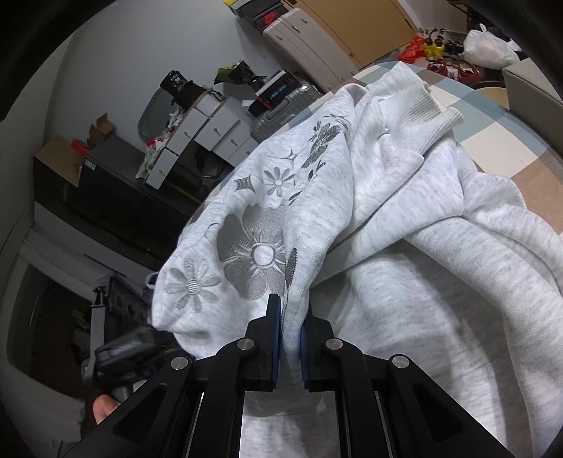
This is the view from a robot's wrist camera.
[request] Between the surface at x=242, y=74 and the surface at x=129, y=258, which is further from where the shot was taken?
[A] the surface at x=242, y=74 [B] the surface at x=129, y=258
[reply] [B] the surface at x=129, y=258
[request] Between the surface at x=250, y=100 and the surface at x=321, y=234, which is further from where the shot was taken?
[A] the surface at x=321, y=234 [B] the surface at x=250, y=100
[reply] [B] the surface at x=250, y=100
[request] Between the surface at x=168, y=129 and the surface at x=359, y=136, which is further from where the shot was taken?
[A] the surface at x=359, y=136 [B] the surface at x=168, y=129
[reply] [B] the surface at x=168, y=129
[request] From where this photo was taken, how far away is the surface at x=229, y=112?
[A] 44.4 inches [B] 68.7 inches
[reply] [A] 44.4 inches
